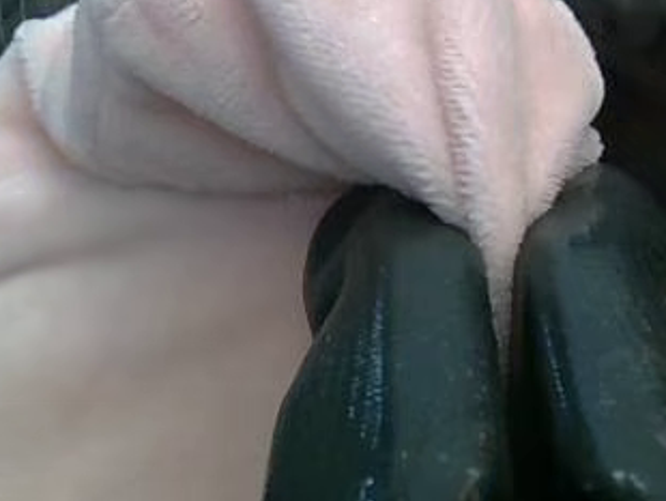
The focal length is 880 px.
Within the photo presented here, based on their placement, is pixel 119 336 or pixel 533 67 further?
pixel 119 336

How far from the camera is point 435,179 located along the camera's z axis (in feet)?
0.26

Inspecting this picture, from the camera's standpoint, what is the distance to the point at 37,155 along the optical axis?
129 mm

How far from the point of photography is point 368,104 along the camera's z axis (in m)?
0.08

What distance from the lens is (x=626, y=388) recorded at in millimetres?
61

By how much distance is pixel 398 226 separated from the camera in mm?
78

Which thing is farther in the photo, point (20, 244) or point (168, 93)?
point (20, 244)

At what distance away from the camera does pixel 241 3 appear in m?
0.09

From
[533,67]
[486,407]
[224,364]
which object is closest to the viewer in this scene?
[486,407]

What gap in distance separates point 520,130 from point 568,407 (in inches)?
1.21

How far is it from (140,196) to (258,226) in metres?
0.02

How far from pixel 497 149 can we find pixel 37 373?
79 mm

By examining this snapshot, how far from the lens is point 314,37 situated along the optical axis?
8.1cm

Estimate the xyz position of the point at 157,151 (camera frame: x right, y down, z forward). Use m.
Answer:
(-0.022, -0.013, 0.110)

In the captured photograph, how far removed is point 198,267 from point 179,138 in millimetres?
22

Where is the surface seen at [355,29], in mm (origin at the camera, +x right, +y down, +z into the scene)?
(2, -21, 80)

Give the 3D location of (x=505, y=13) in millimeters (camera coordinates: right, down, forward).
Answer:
(17, -24, 85)

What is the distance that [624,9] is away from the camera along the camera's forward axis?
0.957 ft

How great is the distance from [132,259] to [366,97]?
2.22 inches

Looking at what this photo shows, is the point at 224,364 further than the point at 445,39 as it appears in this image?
Yes

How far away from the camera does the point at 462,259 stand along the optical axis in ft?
0.24

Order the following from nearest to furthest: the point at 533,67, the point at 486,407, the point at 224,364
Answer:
the point at 486,407, the point at 533,67, the point at 224,364
